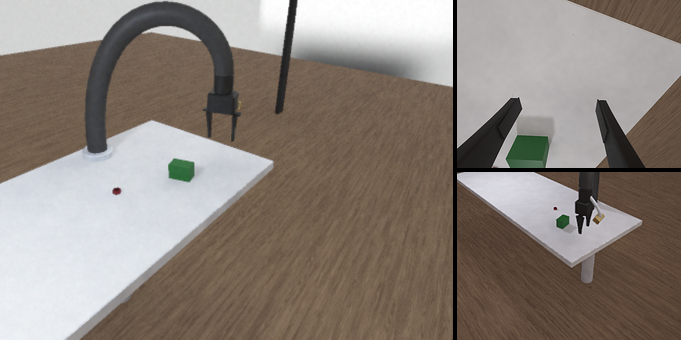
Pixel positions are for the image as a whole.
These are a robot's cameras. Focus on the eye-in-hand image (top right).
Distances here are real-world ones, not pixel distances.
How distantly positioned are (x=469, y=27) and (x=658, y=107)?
50.62 inches

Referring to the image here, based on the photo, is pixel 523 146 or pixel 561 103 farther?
pixel 523 146

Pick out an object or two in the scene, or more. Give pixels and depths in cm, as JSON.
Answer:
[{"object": "block", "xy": [528, 152], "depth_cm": 19.4}]

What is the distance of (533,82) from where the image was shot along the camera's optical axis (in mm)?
159

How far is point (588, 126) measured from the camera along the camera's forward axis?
201 mm

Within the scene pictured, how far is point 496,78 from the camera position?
158 millimetres

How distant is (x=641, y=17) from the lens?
650mm

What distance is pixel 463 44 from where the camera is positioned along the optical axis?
136mm

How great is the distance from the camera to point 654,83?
0.153 m

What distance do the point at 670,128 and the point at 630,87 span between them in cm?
141.9

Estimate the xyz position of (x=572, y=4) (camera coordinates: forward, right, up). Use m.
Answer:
(0.112, 0.004, 0.081)

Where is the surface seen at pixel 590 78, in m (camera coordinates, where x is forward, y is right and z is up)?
(0.152, 0.029, 0.009)

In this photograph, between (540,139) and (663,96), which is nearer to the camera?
(540,139)

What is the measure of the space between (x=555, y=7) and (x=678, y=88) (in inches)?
46.56

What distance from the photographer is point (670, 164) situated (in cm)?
145.7

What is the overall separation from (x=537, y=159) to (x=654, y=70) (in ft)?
0.734

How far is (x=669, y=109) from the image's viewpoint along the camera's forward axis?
0.992 meters

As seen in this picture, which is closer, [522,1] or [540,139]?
[522,1]
